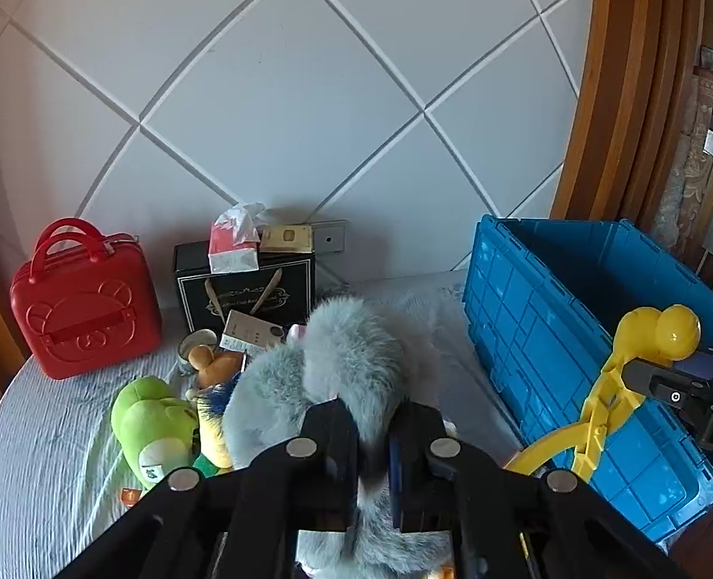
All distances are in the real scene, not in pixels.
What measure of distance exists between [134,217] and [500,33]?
36.41 inches

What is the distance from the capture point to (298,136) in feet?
2.37

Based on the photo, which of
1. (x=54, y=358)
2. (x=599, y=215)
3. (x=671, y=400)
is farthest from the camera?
(x=599, y=215)

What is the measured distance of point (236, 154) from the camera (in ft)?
2.31

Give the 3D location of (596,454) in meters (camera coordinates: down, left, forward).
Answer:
(0.096, -0.136, 0.171)

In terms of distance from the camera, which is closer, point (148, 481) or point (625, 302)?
point (148, 481)

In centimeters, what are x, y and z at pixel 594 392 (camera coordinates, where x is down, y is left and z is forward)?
(6.2, -13.9, 18.6)

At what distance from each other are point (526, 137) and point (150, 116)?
35.48 inches

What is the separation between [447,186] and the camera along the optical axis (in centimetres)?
89.9

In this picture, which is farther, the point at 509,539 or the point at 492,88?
the point at 492,88

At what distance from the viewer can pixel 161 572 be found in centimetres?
4.1

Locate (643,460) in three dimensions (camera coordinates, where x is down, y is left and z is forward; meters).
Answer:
(0.188, -0.305, 0.290)

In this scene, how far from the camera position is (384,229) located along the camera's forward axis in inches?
36.13

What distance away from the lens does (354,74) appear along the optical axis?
0.68 m

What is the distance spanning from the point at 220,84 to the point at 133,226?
0.35 m

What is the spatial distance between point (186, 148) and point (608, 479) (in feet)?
2.88

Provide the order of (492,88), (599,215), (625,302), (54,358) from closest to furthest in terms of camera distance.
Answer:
(54,358) < (625,302) < (492,88) < (599,215)

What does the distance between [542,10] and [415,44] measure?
1.254 feet

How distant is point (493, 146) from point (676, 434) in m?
0.80

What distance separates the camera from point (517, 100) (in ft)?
2.65

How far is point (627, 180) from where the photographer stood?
903mm

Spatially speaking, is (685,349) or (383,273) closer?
(685,349)

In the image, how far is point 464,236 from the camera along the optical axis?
100.8 centimetres
